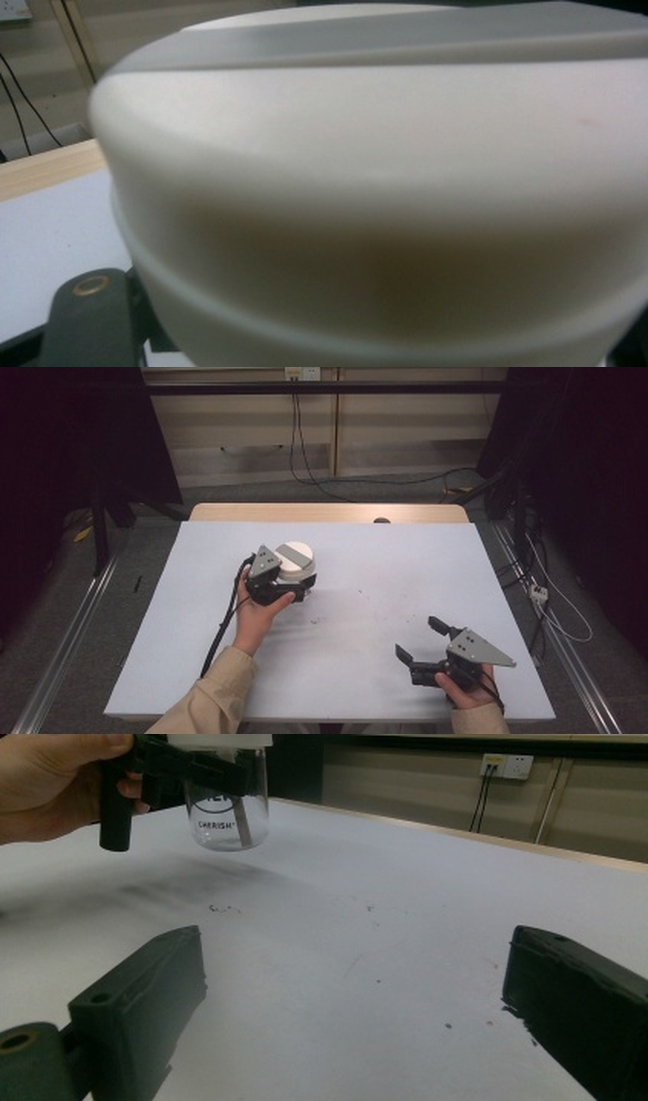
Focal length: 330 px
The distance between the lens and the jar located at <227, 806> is 273 mm.
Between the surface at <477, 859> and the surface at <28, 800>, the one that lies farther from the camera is the surface at <477, 859>.
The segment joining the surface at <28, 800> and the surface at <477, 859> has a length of 394 mm.
